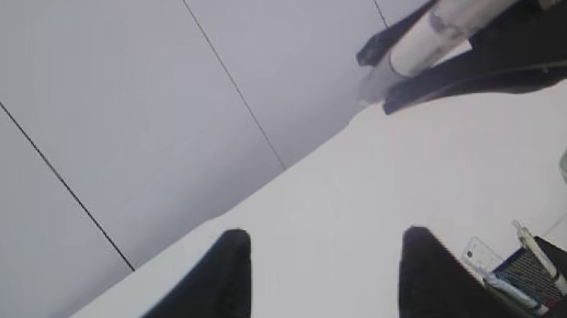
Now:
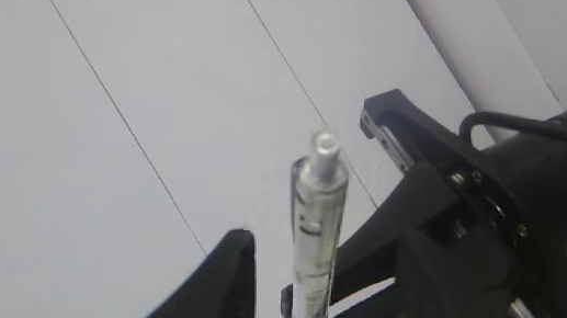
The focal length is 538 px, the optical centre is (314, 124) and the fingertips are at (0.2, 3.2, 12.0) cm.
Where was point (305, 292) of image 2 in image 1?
[439, 42]
